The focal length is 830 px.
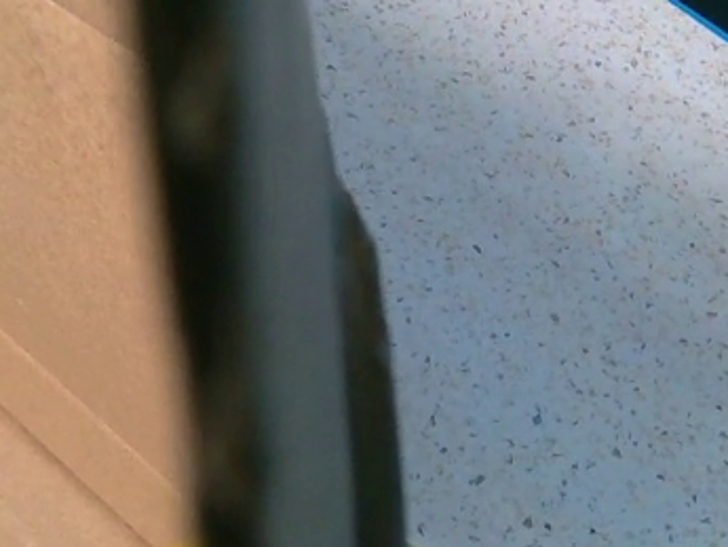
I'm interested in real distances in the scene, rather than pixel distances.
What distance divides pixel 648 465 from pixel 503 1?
233 mm

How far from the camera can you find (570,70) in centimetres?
38.8

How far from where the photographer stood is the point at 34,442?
0.257 metres

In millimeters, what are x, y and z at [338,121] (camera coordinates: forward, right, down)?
(355, -11, -65)

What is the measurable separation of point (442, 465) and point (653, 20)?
0.839ft

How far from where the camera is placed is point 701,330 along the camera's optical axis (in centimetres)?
32.3

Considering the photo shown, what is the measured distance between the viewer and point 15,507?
24.7cm

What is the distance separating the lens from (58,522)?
0.810ft

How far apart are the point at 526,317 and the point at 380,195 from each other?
0.248ft

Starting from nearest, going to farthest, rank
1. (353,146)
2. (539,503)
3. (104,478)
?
1. (104,478)
2. (539,503)
3. (353,146)

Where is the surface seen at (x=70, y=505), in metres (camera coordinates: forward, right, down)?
(0.250, -0.091, 0.072)

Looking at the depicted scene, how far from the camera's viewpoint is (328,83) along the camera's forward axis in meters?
0.367

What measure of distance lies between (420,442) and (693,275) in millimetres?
132

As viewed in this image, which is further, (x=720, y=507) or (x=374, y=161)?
(x=374, y=161)

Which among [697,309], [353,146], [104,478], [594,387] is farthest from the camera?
[353,146]

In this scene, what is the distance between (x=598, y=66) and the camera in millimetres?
392

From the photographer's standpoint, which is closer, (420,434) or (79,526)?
(79,526)

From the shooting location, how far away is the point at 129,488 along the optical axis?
0.220 m

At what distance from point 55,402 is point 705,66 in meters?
0.332

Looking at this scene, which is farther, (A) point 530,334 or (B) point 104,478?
(A) point 530,334

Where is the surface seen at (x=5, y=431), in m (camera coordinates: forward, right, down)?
(0.258, -0.116, 0.051)

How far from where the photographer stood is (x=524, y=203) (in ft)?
1.131

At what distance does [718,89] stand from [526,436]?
0.203 m
